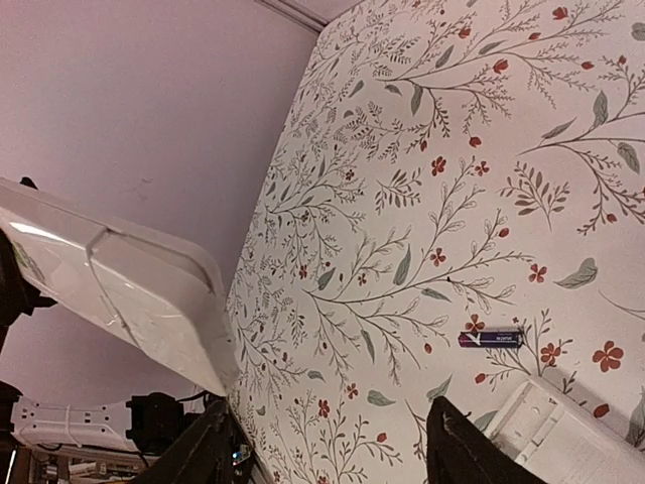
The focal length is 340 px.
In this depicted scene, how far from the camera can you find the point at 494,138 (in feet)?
0.763

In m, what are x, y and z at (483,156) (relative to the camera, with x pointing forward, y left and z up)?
(0.238, -0.121, 0.063)

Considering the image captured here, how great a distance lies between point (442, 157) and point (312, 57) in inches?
17.57

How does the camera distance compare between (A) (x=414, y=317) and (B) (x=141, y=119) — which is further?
(B) (x=141, y=119)

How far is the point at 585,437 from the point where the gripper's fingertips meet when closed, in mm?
136

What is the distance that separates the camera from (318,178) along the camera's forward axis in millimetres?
441

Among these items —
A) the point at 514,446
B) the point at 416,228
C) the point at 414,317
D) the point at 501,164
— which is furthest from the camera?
the point at 416,228

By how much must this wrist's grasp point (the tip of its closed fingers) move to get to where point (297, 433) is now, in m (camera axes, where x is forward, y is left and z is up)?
(0.238, 0.030, -0.156)

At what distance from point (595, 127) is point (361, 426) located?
28.7 cm

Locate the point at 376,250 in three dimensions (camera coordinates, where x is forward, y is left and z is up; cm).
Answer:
(31.4, -4.8, -0.9)

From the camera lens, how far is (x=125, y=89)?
0.498 m

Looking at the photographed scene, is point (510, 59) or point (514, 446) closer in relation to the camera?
point (514, 446)

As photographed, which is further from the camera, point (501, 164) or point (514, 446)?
point (501, 164)

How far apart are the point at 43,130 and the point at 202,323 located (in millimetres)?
612

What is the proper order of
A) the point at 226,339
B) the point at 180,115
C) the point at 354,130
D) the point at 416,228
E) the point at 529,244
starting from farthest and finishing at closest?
the point at 180,115 → the point at 354,130 → the point at 416,228 → the point at 529,244 → the point at 226,339

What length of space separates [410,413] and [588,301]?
0.485 feet

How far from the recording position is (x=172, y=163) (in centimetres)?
56.7

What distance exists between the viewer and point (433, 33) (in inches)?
12.61

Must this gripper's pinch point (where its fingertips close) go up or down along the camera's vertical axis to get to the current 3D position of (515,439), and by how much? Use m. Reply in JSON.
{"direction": "down", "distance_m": 0.064}

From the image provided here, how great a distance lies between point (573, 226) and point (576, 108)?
83mm

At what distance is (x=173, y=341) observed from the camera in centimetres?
8.8

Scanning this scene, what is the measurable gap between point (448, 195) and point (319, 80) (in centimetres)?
37.8

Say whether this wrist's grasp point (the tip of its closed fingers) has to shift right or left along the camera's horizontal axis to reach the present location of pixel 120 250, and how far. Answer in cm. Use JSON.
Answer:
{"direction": "left", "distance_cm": 5.5}

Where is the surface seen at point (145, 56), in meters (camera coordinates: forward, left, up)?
(0.504, 0.323, 0.331)

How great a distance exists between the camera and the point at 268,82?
631 millimetres

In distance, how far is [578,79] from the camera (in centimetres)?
17.6

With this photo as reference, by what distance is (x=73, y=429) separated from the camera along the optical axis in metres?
0.331
